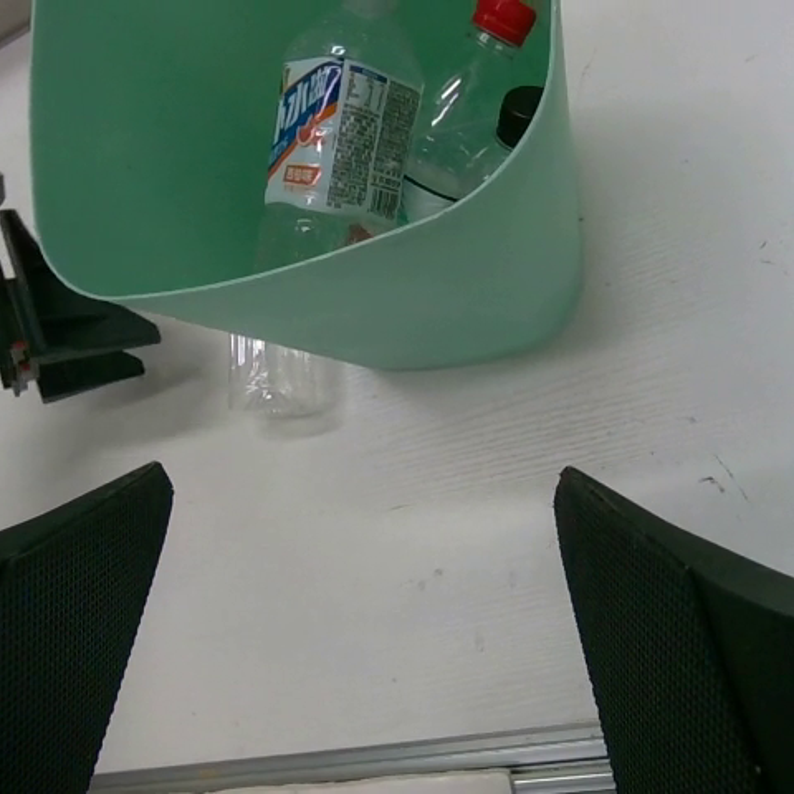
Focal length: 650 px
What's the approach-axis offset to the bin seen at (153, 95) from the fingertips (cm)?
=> The bin seen at (153, 95) lies ahead of the gripper tips, along the gripper axis, by 22.7 centimeters.
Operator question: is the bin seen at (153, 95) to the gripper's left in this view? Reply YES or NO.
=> YES.
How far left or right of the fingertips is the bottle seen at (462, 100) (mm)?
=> The left/right displacement of the bottle seen at (462, 100) relative to the tool tip is 46 millimeters to the right.
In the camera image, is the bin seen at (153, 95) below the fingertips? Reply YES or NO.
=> NO.
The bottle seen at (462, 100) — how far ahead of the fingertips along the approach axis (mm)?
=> Moving straight along its axis, the tool tip reaches the level of the bottle seen at (462, 100) after 276 millimeters.
